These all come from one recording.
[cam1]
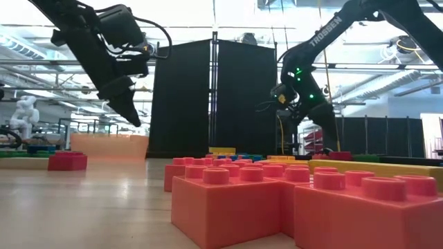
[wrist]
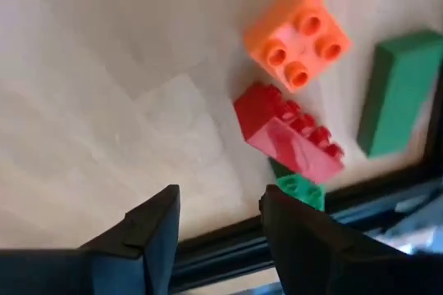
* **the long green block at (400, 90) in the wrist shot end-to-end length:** 3.0 inches
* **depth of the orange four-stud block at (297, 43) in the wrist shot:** 4.3 inches
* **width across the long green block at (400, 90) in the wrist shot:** 1.2 inches
